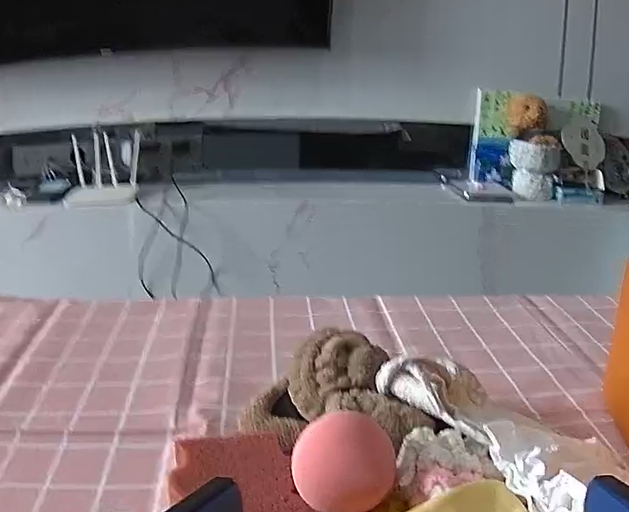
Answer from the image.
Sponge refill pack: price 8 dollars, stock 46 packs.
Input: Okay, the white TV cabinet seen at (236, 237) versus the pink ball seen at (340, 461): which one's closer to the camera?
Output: pink ball
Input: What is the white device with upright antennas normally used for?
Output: It is normally used to provide a wireless internet connection.
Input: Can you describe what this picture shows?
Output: A pile of mixed items, including a round ball and a brown fabric item, sits on a checked cloth in front of a long ledge with electronics and ornaments on it.
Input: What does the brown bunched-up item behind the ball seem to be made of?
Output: It seems to be made of soft, fluffy fabric.
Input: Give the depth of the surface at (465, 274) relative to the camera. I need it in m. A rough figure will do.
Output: 1.7
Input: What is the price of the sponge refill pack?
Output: 8 dollars
